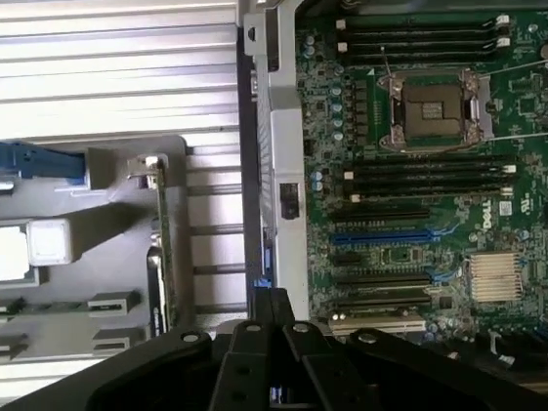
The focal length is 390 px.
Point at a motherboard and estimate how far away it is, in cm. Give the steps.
Pixel: (428, 128)
Edge pixels: (424, 15), (424, 341)
Apparent size = 341 − 15 = 326 px
Physical size ≈ 30.3 cm
Distance from the camera = focal length × physical size / apparent size = 390 × 30.3 / 326 = 36.2 cm
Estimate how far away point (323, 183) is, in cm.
35.7
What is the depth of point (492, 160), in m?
0.353
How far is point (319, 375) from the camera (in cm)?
8.0
